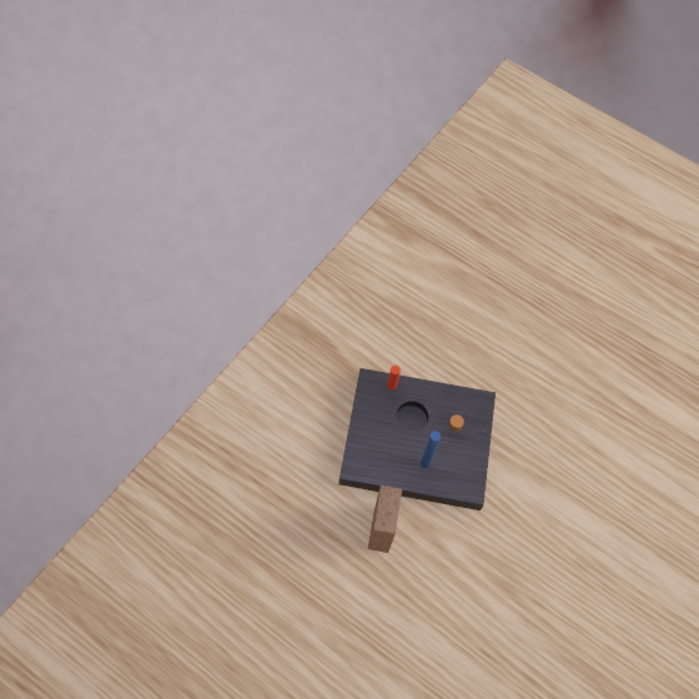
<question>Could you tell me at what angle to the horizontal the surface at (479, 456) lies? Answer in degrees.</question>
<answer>0°</answer>
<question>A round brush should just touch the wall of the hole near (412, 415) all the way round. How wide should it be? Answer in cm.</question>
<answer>3.0 cm</answer>
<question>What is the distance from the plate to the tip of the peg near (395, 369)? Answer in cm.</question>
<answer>3.5 cm</answer>
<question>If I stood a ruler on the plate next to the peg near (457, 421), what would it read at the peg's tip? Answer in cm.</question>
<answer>1.0 cm</answer>
